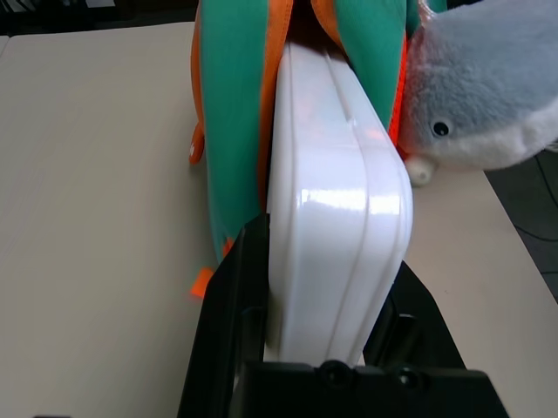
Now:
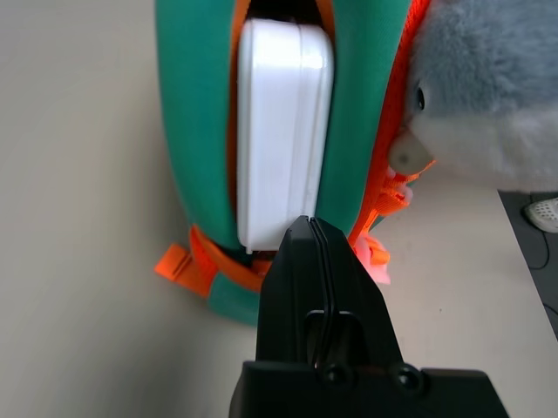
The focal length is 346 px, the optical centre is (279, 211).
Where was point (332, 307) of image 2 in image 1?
on the gripper
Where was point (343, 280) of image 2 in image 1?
on the gripper
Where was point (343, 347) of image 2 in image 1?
on the gripper
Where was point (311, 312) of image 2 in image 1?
on the gripper
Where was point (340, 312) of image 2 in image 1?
on the gripper
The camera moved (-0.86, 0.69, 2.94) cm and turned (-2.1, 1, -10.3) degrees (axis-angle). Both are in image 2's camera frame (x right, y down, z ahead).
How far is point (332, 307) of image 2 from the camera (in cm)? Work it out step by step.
Same point in image 1: it moves with the camera, so can't triangulate
Depth by eye ≈ 8.3 cm
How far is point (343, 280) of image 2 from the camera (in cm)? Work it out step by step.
Same point in image 1: it moves with the camera, so can't triangulate
Depth by eye ≈ 9.1 cm
